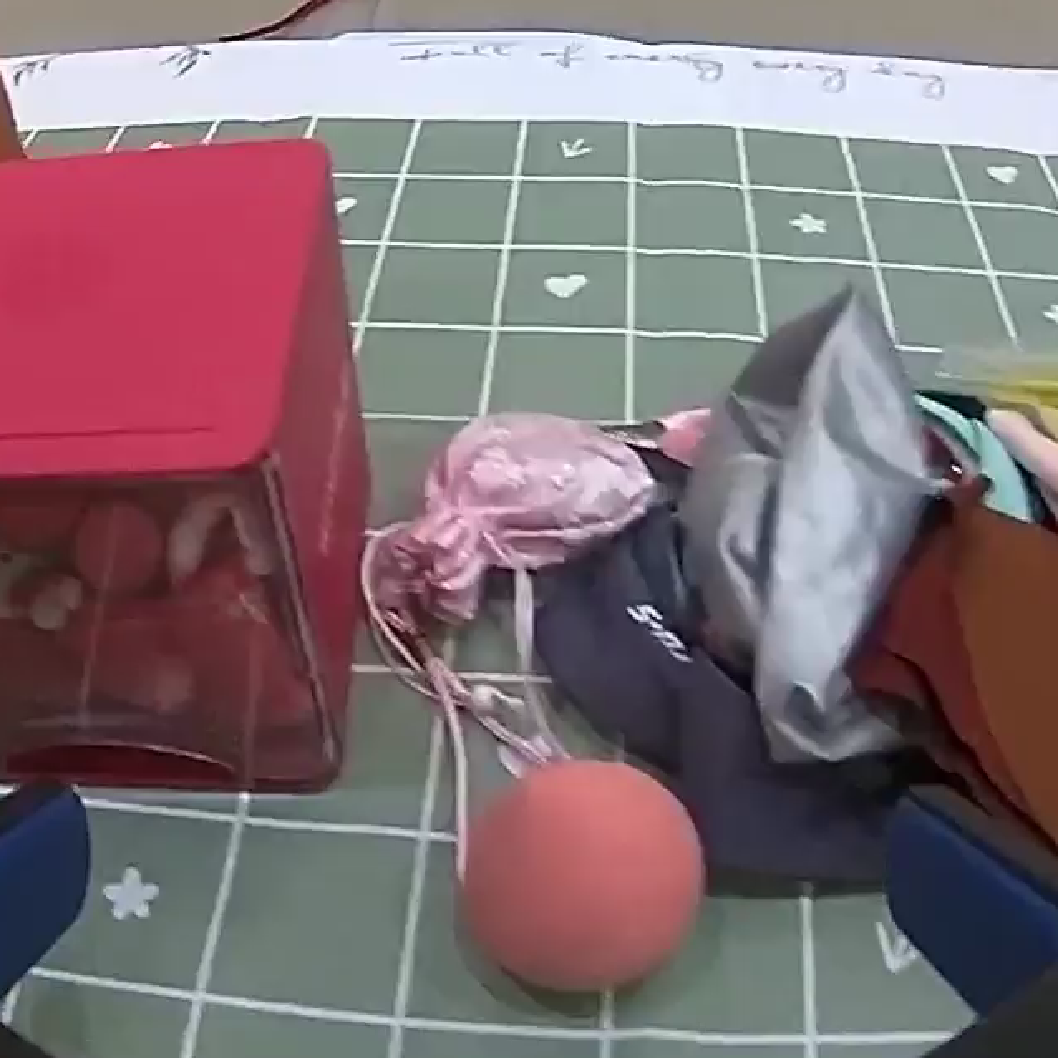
Prompt: Using only one horizontal arrow key, which one, left or right, walks a crosshair from the red lid onto the coral ball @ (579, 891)? Answer in JSON.
Response: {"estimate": "right"}

Prompt: If the frame were rotated by one half-turn, where would the coral ball sit relative to the red lid, left or right? Answer in JSON.
Response: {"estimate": "left"}

Prompt: If the robot must leave behind whichever item appears nearer the bottom of the photo, which of the coral ball or the red lid does it take? Answer in JSON.
Response: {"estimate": "the red lid"}

Prompt: If you rotated this photo by 180 degrees, would the red lid be the higher of the two, compared with the coral ball? Answer in JSON.
Response: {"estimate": "no"}

